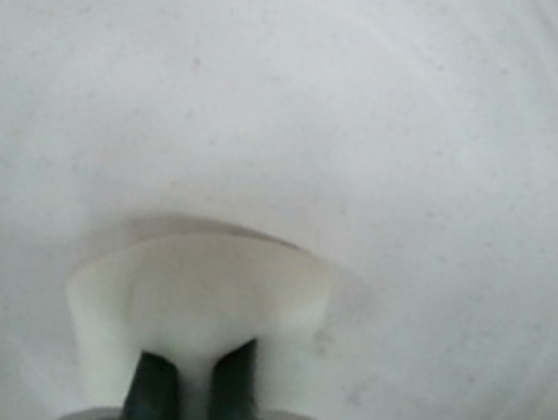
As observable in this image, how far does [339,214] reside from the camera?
0.18 meters

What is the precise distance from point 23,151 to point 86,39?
29 mm

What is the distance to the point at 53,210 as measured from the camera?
0.17 meters

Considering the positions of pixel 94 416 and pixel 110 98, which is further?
pixel 110 98

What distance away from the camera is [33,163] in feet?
0.56

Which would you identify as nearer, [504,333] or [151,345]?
[151,345]

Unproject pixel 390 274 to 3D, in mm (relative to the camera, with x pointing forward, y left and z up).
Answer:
(186, -26, -14)

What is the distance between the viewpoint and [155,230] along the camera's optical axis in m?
0.18

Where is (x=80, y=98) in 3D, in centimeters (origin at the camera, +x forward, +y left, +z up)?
(16.7, 4.3, 2.4)

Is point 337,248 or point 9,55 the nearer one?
point 9,55

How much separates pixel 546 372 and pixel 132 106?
110 millimetres

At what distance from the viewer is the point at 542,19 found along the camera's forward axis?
160mm

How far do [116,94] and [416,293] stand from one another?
8.2cm

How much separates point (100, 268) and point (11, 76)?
46 mm

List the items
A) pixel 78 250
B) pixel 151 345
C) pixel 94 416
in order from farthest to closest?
pixel 78 250
pixel 151 345
pixel 94 416

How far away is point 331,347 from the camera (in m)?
0.19

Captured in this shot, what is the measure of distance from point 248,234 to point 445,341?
2.09 inches

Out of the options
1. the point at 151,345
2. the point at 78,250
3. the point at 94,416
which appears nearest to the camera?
the point at 94,416

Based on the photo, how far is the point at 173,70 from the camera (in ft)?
0.55

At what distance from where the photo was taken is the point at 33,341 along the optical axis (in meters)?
0.18

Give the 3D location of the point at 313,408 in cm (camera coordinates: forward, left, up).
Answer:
(19.7, -0.8, -4.7)

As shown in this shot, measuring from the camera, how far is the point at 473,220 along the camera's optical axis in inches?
7.11

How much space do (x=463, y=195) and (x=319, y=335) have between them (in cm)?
4.7
